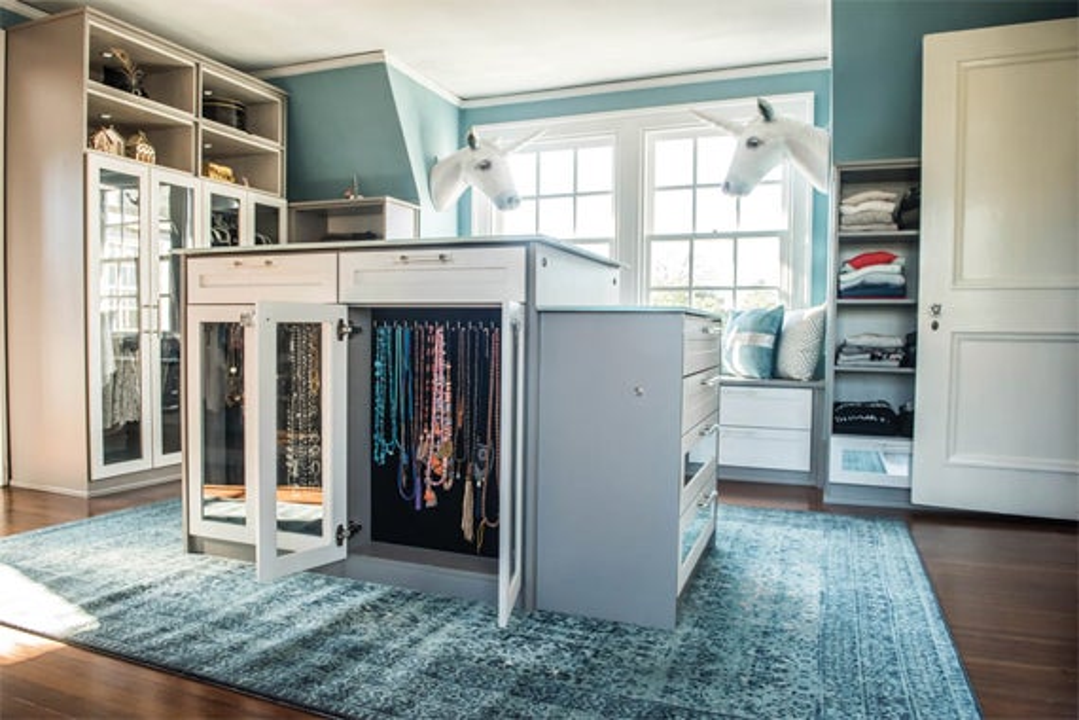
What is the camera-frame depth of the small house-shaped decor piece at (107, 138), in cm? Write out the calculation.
Opposite edges: (88, 141), (125, 141)
Actual span across the line of sight ≈ 18.5 cm
Span in the image = 125 - 88 = 37 px
Focal length ≈ 730 px
Distance = focal length · actual span / span in the image = 730 · 18.5 / 37 = 365.0 cm
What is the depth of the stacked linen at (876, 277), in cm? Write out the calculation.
Opposite edges: (838, 274), (905, 274)
Actual span across the line of sight ≈ 34.1 cm
Span in the image = 905 - 838 = 67 px
Distance = focal length · actual span / span in the image = 730 · 34.1 / 67 = 371.5 cm
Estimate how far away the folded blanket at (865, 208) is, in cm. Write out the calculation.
Opposite edges: (840, 209), (896, 205)
Actual span across the line of sight ≈ 28.3 cm
Span in the image = √((896 - 840)² + (209 - 205)²) = 56 px
Distance = focal length · actual span / span in the image = 730 · 28.3 / 56 = 368.9 cm
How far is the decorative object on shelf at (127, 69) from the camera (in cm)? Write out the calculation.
Opposite edges: (103, 52), (146, 97)
Actual span across the line of sight ≈ 33.4 cm
Span in the image = √((146 - 103)² + (97 - 52)²) = 62 px
Distance = focal length · actual span / span in the image = 730 · 33.4 / 62 = 393.3 cm
